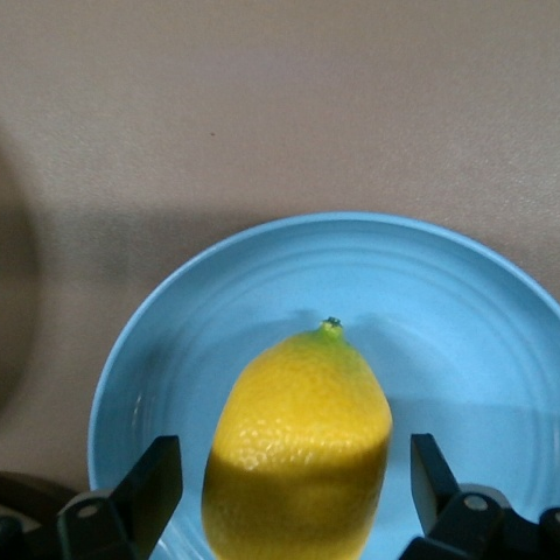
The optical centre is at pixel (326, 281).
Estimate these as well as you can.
1. quick one: x, y, z of the yellow lemon from the camera in mm? axes x right, y down, z forward.
-8, 47, 129
